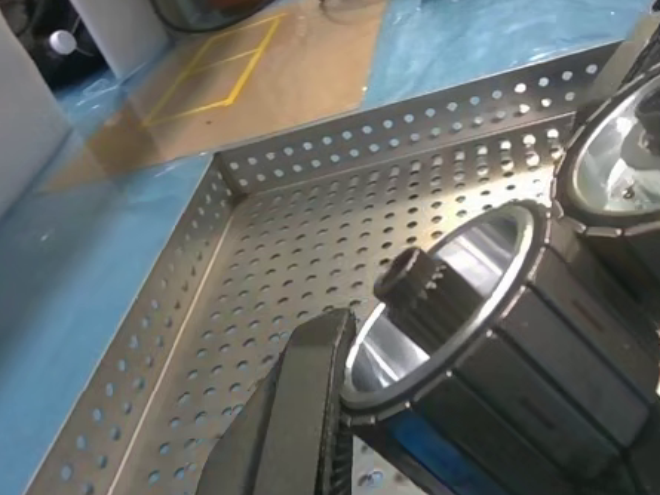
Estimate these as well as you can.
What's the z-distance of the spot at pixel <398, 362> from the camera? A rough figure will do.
8 cm.
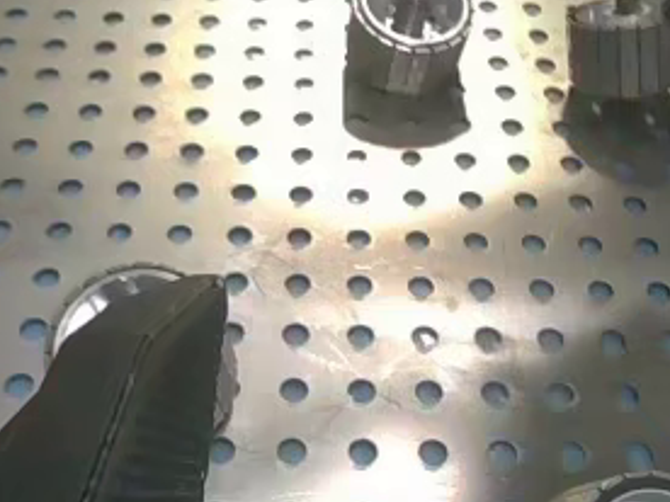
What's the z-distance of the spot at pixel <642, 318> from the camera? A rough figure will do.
22 cm.
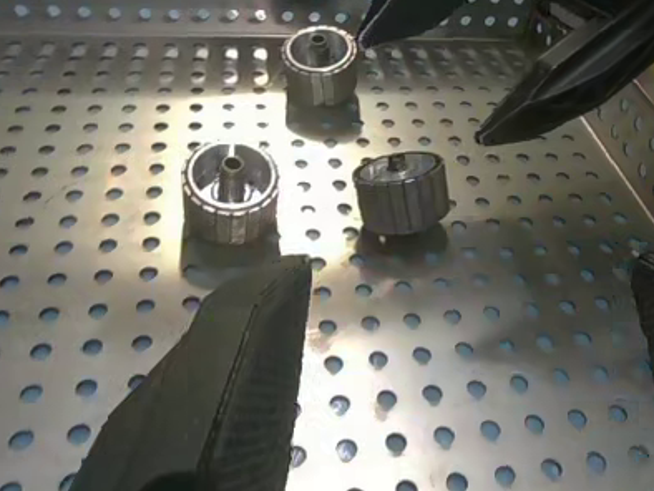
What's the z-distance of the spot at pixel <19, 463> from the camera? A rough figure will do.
19 cm.
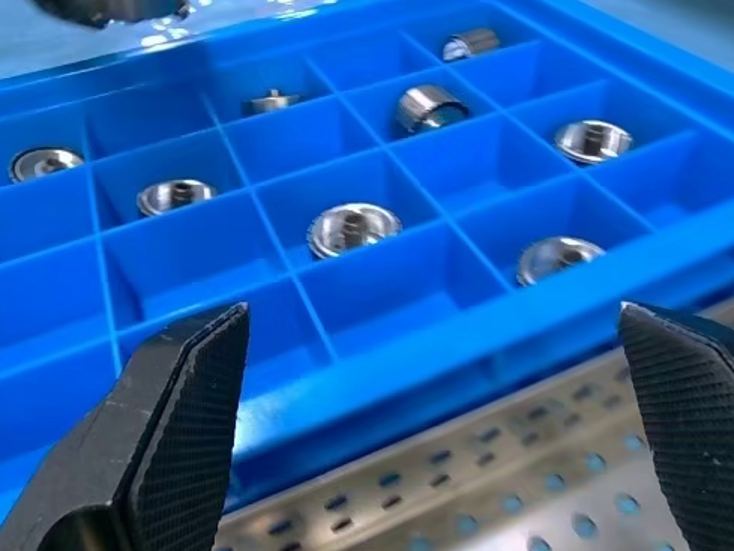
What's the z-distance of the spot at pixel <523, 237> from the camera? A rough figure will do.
21 cm.
